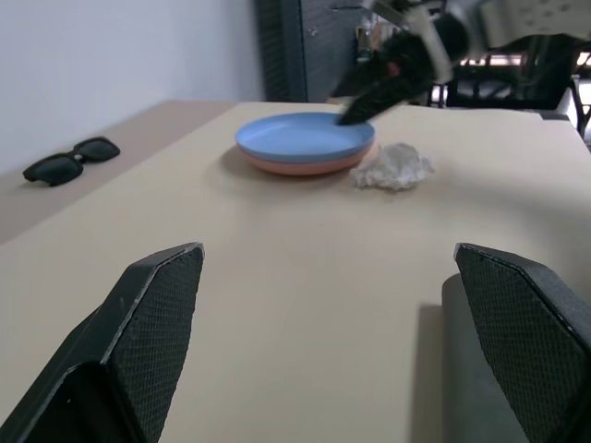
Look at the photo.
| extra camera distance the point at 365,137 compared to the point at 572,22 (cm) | 21 |
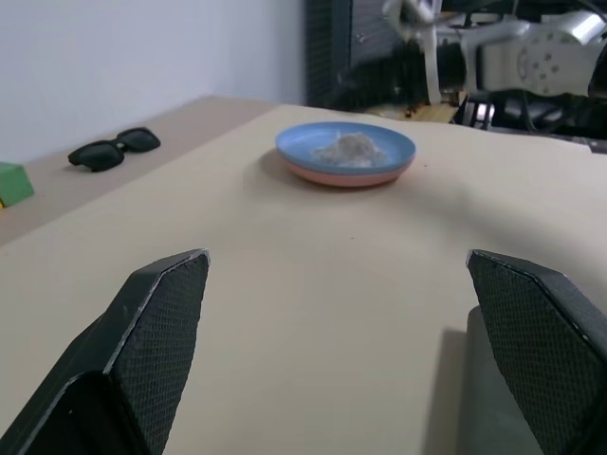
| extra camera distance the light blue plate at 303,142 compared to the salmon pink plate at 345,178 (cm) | 13 |
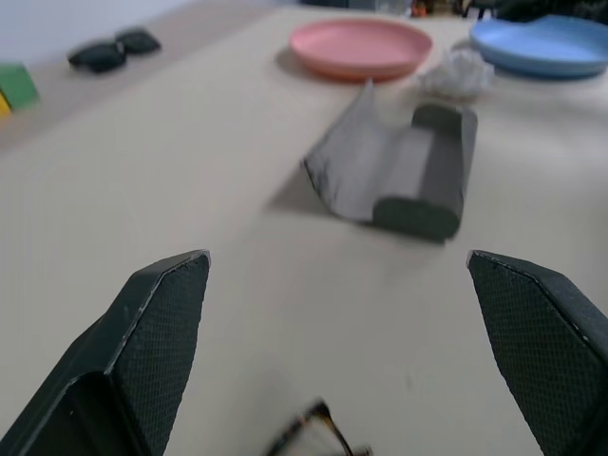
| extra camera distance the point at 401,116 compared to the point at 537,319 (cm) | 31 |
